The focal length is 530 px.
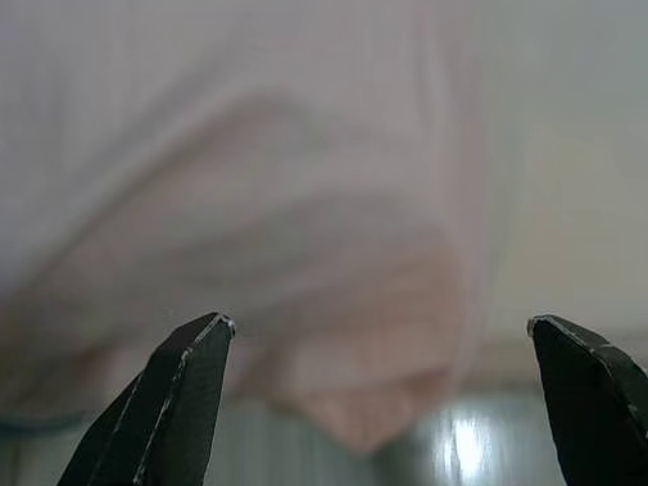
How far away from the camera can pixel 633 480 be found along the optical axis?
2.77 inches

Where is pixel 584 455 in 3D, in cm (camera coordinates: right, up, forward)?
(4.4, -3.6, 8.4)

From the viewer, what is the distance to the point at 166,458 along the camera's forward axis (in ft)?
0.246

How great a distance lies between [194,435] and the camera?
0.284 feet

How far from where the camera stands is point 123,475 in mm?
67

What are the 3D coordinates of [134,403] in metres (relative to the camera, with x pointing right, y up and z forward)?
(-0.028, -0.024, 0.078)

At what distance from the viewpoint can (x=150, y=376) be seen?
3.25 inches

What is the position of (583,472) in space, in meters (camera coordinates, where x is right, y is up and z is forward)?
(0.044, -0.039, 0.084)

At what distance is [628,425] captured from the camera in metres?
0.073

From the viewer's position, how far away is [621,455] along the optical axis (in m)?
0.073

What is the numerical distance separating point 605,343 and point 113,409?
8.3cm

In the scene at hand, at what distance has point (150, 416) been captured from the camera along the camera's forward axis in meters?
0.076

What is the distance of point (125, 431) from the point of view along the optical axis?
0.074m
